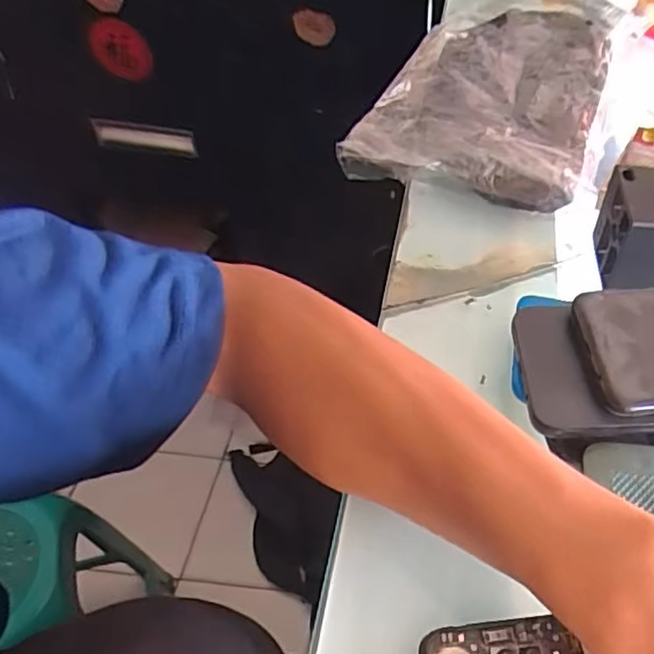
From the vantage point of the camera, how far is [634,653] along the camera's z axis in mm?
166

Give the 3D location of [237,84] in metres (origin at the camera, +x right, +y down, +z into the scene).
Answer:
(-0.114, -0.358, 1.050)

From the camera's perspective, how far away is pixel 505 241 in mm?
389

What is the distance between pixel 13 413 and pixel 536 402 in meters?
0.225

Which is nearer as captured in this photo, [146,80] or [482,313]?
[482,313]

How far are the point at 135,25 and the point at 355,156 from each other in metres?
0.709

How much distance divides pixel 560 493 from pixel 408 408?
0.227ft

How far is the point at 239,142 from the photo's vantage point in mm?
1109

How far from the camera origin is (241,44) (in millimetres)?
1012

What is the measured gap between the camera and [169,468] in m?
1.516

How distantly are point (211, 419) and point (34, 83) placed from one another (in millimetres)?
729

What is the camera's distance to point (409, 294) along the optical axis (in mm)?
367

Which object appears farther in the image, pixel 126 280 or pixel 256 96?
pixel 256 96

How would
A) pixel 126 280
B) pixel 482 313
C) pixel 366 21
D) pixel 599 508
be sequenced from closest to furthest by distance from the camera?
1. pixel 599 508
2. pixel 126 280
3. pixel 482 313
4. pixel 366 21

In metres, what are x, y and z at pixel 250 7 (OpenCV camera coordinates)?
(-0.085, -0.438, 0.980)

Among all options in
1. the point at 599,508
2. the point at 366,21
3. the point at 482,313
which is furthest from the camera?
the point at 366,21

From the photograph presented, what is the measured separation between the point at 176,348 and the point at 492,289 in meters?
0.182

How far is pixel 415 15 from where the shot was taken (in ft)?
3.249

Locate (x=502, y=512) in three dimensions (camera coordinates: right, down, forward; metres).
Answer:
(0.063, 0.066, 0.204)

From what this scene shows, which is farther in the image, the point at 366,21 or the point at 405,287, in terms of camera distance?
the point at 366,21

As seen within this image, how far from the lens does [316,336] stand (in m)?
0.277

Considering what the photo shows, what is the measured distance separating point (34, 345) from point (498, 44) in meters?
0.432

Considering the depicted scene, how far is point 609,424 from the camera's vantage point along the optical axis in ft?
0.845
